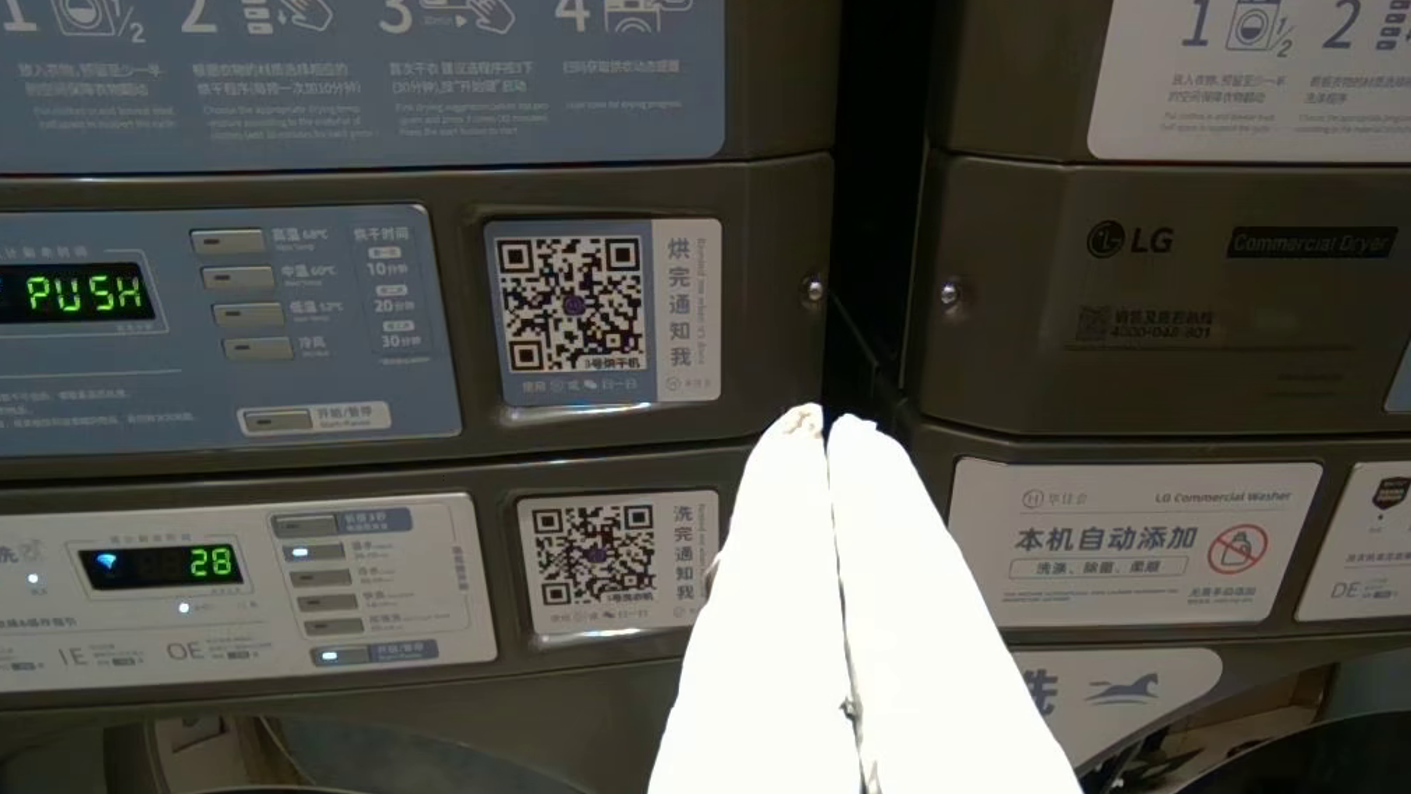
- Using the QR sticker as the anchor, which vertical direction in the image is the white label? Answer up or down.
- Down.
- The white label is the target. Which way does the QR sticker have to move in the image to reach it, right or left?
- Right.
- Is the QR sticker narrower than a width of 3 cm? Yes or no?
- No.
